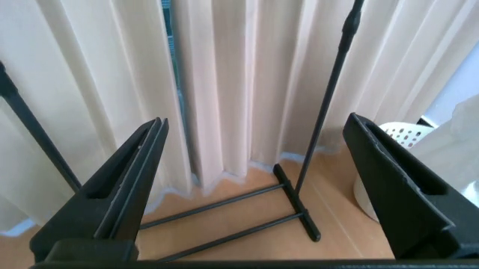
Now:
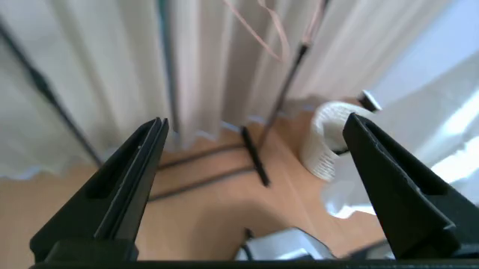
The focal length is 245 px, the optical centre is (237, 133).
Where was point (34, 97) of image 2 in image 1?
[19, 120]
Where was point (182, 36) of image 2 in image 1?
[194, 33]
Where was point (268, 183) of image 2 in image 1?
[316, 235]
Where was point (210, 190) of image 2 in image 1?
[240, 248]
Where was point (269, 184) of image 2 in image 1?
[317, 236]
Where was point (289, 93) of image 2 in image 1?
[327, 116]
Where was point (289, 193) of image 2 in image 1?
[348, 249]
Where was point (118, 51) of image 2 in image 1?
[119, 58]
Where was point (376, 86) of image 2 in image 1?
[433, 108]
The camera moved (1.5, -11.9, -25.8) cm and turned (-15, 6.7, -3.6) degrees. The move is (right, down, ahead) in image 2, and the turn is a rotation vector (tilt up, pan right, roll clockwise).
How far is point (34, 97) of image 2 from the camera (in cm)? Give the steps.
In image 1: (19, 120)
Lens distortion: small
With the camera's turn undone = (19, 120) rotated by (15, -6.7, 3.6) degrees = (-52, 29)
Shift in x = -52 - 34 = -86 px
Pixels from centre = -52 - 237 = -289 px
Depth = (focal length × move right - pixels from centre × move ahead) / shift = (245 × 1.5 - (-289) × (-25.8)) / (-86) = (367.5 - 7456.2) / (-86) = -7088.7 / (-86) = 82.4 cm
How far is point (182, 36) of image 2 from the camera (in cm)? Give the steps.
In image 1: (194, 33)
Lens distortion: small
With the camera's turn undone = (194, 33) rotated by (15, -6.7, 3.6) degrees = (164, -62)
Shift in y = -62 - 36 = -98 px
Pixels from centre = -62 - 133 = -195 px
Depth = (focal length × move down - pixels from centre × move ahead) / shift = (245 × (-11.9) - (-195) × (-25.8)) / (-98) = (-2915.5 - 5031) / (-98) = -7946.5 / (-98) = 81.1 cm
